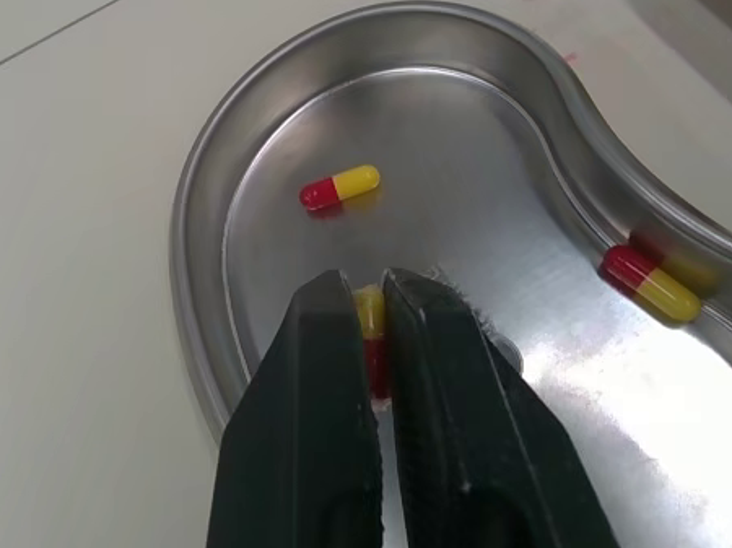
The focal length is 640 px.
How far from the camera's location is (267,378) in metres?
0.07

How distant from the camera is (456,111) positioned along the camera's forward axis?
0.18 m

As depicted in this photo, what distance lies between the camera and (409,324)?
81 mm

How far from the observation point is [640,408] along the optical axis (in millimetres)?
143

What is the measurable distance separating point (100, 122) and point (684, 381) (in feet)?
0.63

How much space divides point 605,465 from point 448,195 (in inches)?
2.89

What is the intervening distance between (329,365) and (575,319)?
95mm

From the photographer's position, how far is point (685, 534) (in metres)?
0.13

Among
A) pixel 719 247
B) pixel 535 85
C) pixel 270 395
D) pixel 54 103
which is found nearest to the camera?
pixel 270 395

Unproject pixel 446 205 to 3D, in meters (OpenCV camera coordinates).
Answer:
(0.021, -0.018, 0.170)

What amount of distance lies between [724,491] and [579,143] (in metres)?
0.08

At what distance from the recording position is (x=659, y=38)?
183mm

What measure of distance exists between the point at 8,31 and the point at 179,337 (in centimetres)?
17.9

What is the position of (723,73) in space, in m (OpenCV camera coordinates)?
(0.096, -0.054, 0.175)

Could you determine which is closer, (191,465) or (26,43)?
(191,465)

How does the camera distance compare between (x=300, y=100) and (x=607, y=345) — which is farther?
(x=300, y=100)

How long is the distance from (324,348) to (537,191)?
0.345ft

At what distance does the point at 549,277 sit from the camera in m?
0.16

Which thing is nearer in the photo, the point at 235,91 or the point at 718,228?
the point at 718,228

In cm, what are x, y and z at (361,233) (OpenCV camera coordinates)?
(-0.1, -1.1, 17.4)

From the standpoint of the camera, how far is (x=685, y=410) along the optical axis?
14.1cm

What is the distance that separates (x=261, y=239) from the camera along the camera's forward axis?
17.6 centimetres

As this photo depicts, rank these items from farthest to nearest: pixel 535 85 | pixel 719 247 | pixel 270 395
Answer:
pixel 535 85
pixel 719 247
pixel 270 395
